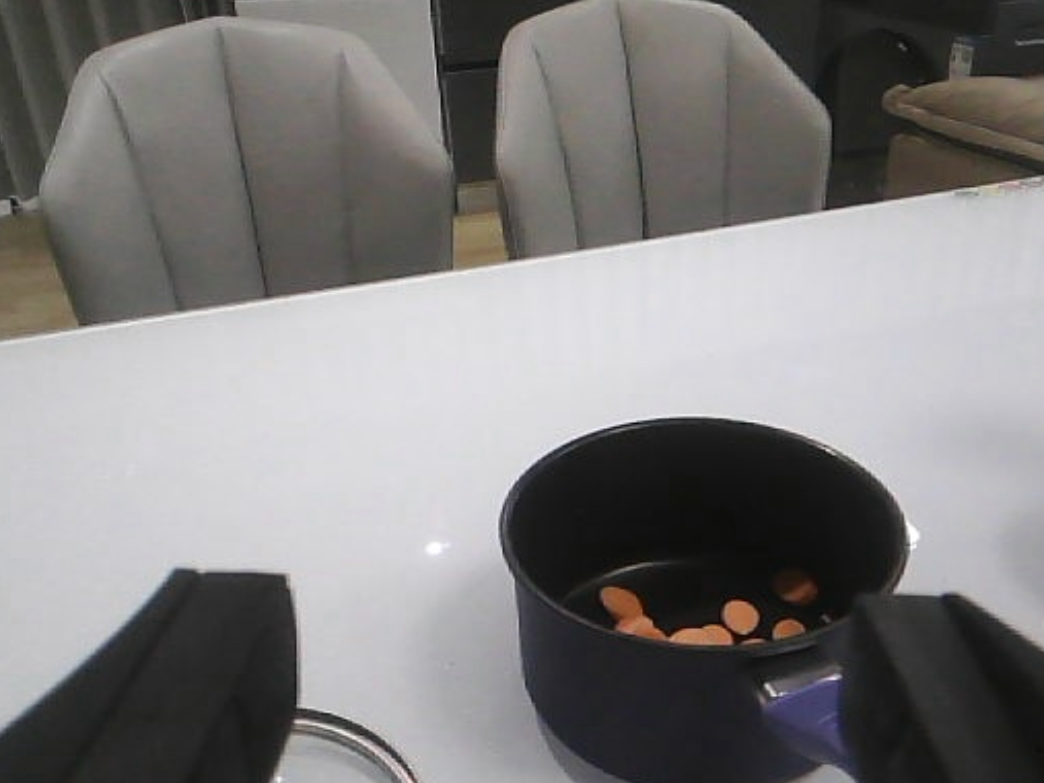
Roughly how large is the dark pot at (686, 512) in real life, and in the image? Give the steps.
Real size: about 17.2 cm
Opposite edges: (599, 765), (754, 426)
Apparent size = sqrt((754 - 599)^2 + (765 - 426)^2) = 373 px
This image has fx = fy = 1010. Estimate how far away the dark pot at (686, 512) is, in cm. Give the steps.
Distance = focal length * real size / apparent size = 1010 * 17.2 / 373 = 46.6 cm
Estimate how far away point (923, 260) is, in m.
0.911
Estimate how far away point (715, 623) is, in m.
0.494
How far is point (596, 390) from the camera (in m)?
0.723
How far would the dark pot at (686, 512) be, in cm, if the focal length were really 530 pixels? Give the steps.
Distance = focal length * real size / apparent size = 530 * 17.2 / 373 = 24.4 cm
